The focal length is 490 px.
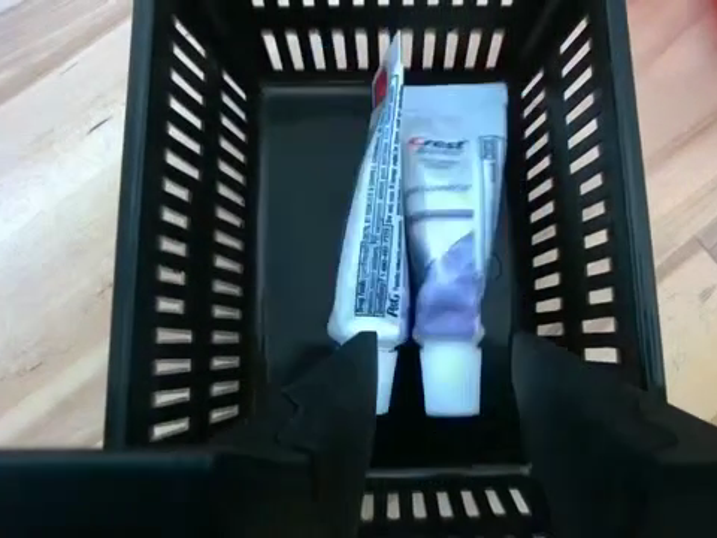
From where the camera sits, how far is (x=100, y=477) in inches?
1.44

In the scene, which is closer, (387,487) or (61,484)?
(61,484)

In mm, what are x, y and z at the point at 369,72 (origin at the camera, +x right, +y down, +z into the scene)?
(4, -62, 154)

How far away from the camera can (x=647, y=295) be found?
0.306ft

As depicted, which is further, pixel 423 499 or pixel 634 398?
pixel 423 499

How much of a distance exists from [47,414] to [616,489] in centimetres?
15.7

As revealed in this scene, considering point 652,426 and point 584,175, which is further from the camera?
point 584,175

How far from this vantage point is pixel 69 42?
0.171 metres

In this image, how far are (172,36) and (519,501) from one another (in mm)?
143

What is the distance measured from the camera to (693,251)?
0.482 ft

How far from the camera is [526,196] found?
0.141m

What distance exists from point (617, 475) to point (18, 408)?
0.540ft

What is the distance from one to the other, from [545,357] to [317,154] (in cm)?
10.0

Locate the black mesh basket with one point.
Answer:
[132,224]

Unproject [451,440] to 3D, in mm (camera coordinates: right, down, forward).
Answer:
(28, 50, 140)

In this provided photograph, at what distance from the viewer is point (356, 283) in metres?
0.127

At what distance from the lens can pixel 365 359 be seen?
91mm

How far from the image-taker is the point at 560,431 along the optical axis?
77mm
